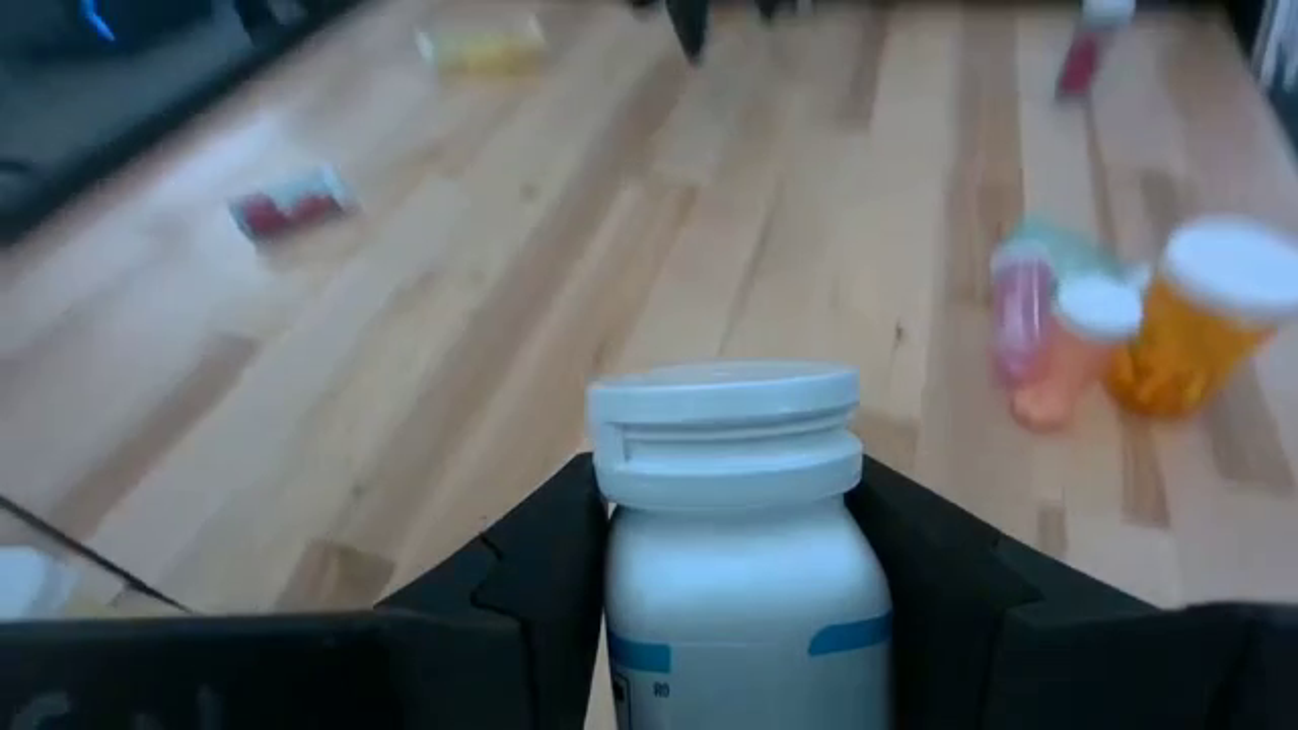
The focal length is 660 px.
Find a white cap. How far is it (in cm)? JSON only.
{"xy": [723, 434], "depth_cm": 8.3}
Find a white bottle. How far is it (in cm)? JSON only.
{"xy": [745, 595], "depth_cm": 7.7}
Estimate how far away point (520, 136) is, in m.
0.45
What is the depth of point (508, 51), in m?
0.52
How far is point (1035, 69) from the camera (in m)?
0.46
